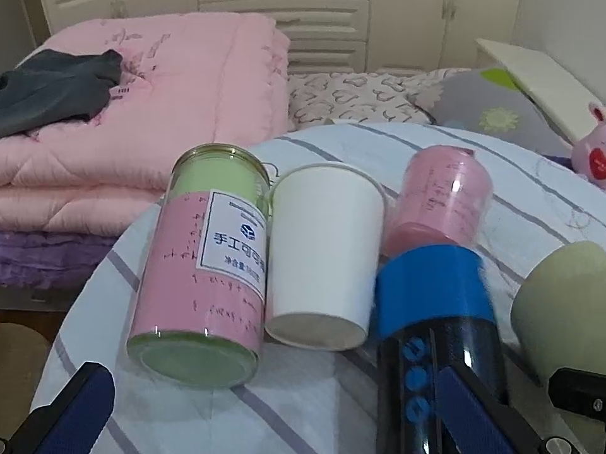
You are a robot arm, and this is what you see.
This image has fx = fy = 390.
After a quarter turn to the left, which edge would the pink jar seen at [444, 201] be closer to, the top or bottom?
top

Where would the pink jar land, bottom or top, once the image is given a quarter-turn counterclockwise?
top

